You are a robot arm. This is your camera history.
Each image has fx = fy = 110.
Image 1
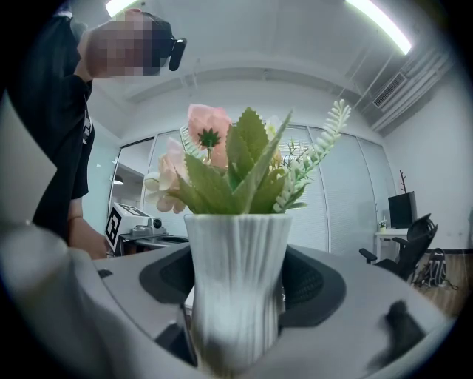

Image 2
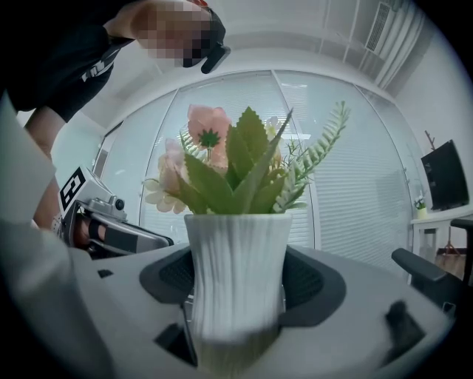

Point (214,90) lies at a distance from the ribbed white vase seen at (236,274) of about 1.33 meters.
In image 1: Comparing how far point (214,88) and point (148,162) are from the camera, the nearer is point (148,162).
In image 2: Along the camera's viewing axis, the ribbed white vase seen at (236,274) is 0.05 meters out.
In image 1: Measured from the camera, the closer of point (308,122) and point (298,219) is point (298,219).
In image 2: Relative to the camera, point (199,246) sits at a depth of 0.06 meters.
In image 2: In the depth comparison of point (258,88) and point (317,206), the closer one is point (317,206).
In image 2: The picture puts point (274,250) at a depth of 0.06 meters.
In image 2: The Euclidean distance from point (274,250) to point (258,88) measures 1.20 meters.
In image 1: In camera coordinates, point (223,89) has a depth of 1.57 meters.
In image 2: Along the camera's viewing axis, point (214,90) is 0.87 meters out.
